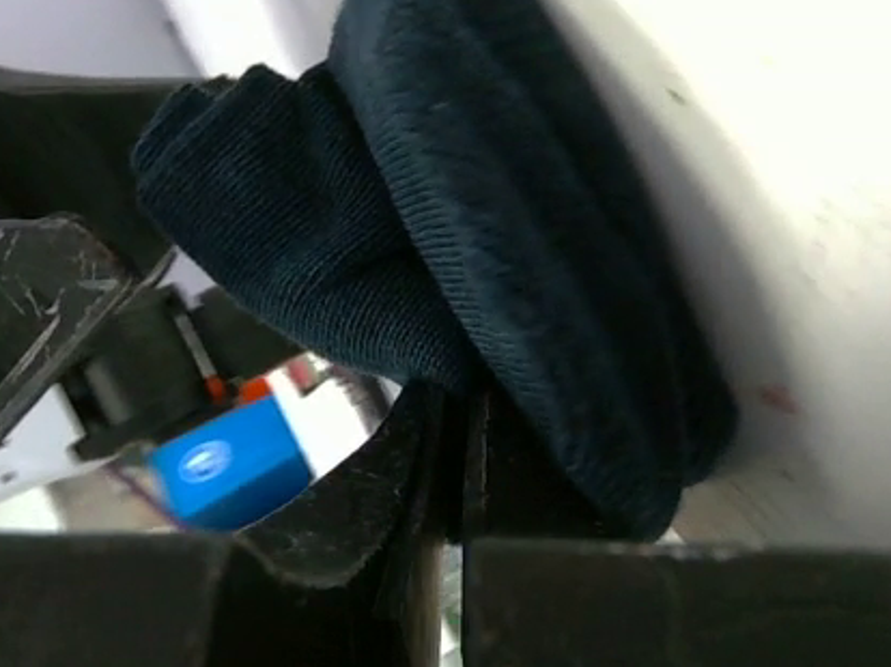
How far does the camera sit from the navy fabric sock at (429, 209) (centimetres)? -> 8.9 cm
